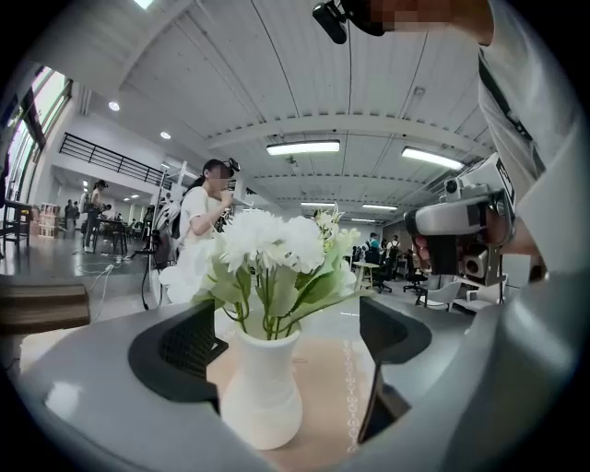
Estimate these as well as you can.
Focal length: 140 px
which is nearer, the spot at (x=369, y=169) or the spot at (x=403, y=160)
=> Between the spot at (x=369, y=169) and the spot at (x=403, y=160), the one that comes first in depth is the spot at (x=403, y=160).
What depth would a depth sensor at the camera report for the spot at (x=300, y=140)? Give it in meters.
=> In camera coordinates, the spot at (x=300, y=140) has a depth of 2.24 m.
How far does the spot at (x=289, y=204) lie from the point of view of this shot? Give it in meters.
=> The distance from the camera to the spot at (x=289, y=204) is 4.80 m.
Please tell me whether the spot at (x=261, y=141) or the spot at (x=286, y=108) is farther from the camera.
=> Between the spot at (x=286, y=108) and the spot at (x=261, y=141), the one that lies farther from the camera is the spot at (x=261, y=141).
